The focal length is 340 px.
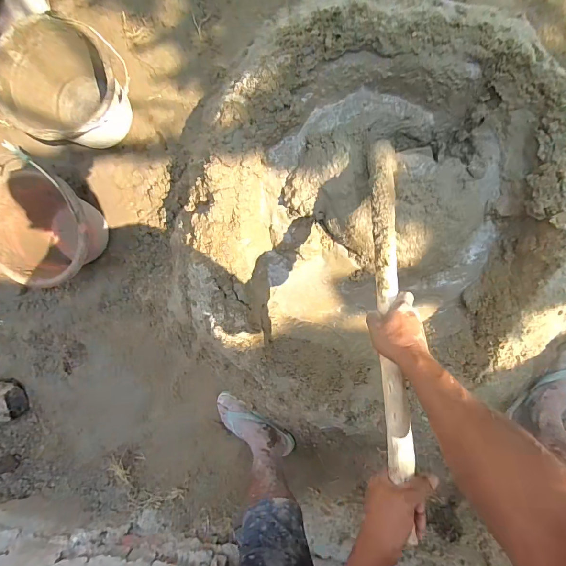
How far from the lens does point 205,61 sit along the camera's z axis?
3.255 ft

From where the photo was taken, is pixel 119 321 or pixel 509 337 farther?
pixel 119 321

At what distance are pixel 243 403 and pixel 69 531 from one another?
752 millimetres

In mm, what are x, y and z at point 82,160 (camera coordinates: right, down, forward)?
(-610, -368, 1065)

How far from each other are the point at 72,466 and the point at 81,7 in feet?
4.885

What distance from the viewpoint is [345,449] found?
0.998 m

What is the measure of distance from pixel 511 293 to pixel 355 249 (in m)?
0.348

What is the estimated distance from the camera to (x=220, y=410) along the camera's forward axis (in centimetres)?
106.2

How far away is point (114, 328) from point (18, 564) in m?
0.735

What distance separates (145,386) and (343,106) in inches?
40.47

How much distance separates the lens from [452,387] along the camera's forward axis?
400 millimetres

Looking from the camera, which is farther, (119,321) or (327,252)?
(119,321)

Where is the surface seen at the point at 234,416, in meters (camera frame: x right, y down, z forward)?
(-0.152, 0.415, 1.047)

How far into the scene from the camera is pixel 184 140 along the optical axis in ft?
3.271

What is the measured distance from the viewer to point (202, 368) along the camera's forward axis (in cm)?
107.4

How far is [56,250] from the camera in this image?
1.076 m

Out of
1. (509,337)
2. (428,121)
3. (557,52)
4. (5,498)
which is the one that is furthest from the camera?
(5,498)

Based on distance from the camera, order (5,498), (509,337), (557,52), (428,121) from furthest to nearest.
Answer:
(5,498)
(557,52)
(428,121)
(509,337)

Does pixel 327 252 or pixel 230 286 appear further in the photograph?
pixel 327 252

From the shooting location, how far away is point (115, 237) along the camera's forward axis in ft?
3.560

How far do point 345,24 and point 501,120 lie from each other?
374 mm

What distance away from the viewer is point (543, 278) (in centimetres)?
67.9

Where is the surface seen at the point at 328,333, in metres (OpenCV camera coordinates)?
(0.120, 0.135, 0.892)
